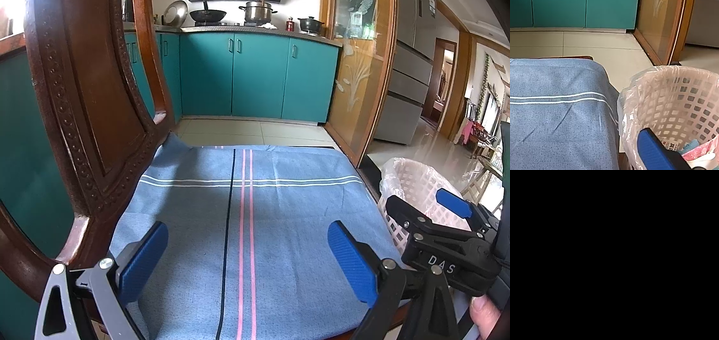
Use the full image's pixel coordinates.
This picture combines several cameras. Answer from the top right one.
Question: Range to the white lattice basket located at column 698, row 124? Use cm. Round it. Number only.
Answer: 40

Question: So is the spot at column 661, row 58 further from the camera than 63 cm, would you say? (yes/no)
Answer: yes

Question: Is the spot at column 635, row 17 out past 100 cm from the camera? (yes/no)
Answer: yes

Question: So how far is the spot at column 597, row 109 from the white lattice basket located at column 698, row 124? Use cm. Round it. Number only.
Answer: 23

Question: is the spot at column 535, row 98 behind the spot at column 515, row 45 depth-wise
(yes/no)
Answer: no

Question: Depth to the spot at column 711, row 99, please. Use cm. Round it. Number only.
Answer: 37

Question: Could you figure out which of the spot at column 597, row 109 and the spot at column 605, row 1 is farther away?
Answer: spot at column 605, row 1

